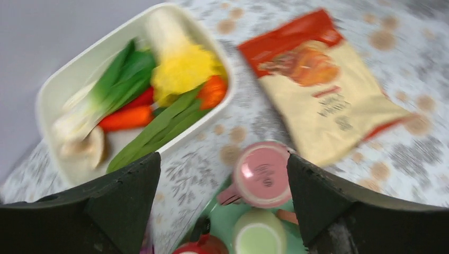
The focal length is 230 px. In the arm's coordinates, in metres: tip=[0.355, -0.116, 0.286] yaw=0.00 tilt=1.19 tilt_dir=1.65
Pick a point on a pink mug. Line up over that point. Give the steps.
Pink mug: at (259, 186)
Where the gripper would land: (245, 179)
Error right in the picture ≈ 0.018 m
Error up in the picture ≈ -0.009 m
Picture right, in the arm's axes = (cos(yaw), sin(yaw)) = (cos(0.00), sin(0.00)) = (1.000, 0.000)
Picture up, in the arm's axes = (-sin(yaw), cos(yaw)) = (0.000, 1.000)
Move = error right × picture right + error up × picture up = 0.018 × (1.000, 0.000) + (-0.009) × (0.000, 1.000) = (0.018, -0.009) m
Goal = tip + move = (0.355, -0.116) + (0.018, -0.009) = (0.373, -0.125) m
Distance to move = √(0.018² + (-0.009)²) = 0.02012 m
Lined up before the move (within 0.02 m)? 0.02012 ≥ 0.02, so no
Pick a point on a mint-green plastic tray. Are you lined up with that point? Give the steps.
Mint-green plastic tray: at (225, 214)
Where the gripper would land: (245, 179)
Error right in the picture ≈ -0.047 m
Error up in the picture ≈ -0.049 m
Picture right, in the arm's axes = (cos(yaw), sin(yaw)) = (cos(0.00), sin(0.00)) = (1.000, 0.000)
Picture up, in the arm's axes = (-sin(yaw), cos(yaw)) = (0.000, 1.000)
Move = error right × picture right + error up × picture up = -0.047 × (1.000, 0.000) + (-0.049) × (0.000, 1.000) = (-0.047, -0.049) m
Goal = tip + move = (0.355, -0.116) + (-0.047, -0.049) = (0.308, -0.165) m
Distance to move = √((-0.047)² + (-0.049)²) = 0.068 m
Lined up (within 0.02 m)? 0.068 ≥ 0.02, so no
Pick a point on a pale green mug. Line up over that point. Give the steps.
Pale green mug: at (259, 231)
Where the gripper would land: (245, 179)
Error right in the picture ≈ 0.016 m
Error up in the picture ≈ -0.063 m
Picture right, in the arm's axes = (cos(yaw), sin(yaw)) = (cos(0.00), sin(0.00)) = (1.000, 0.000)
Picture up, in the arm's axes = (-sin(yaw), cos(yaw)) = (0.000, 1.000)
Move = error right × picture right + error up × picture up = 0.016 × (1.000, 0.000) + (-0.063) × (0.000, 1.000) = (0.016, -0.063) m
Goal = tip + move = (0.355, -0.116) + (0.016, -0.063) = (0.371, -0.179) m
Distance to move = √(0.016² + (-0.063)²) = 0.065 m
Lined up before the move (within 0.02 m)? 0.065 ≥ 0.02, so no
